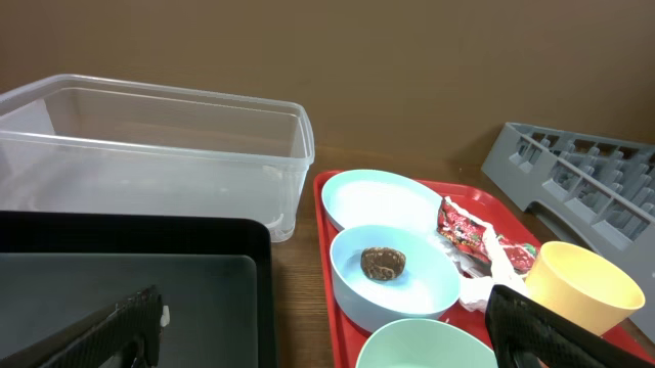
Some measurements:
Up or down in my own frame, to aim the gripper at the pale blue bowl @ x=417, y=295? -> It's down in the gripper's frame.
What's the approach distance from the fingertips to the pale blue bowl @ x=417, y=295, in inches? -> About 6.9 inches.
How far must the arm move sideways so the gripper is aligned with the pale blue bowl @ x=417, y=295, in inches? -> My estimate is 3.5 inches to the right.
